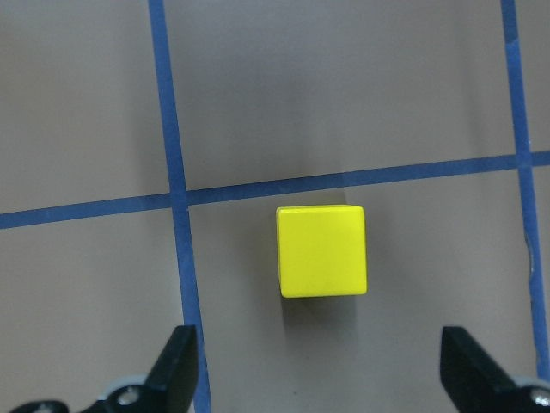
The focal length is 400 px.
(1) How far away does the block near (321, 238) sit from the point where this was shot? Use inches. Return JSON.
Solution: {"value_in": 9.0}
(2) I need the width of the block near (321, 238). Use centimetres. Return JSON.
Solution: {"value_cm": 5.0}
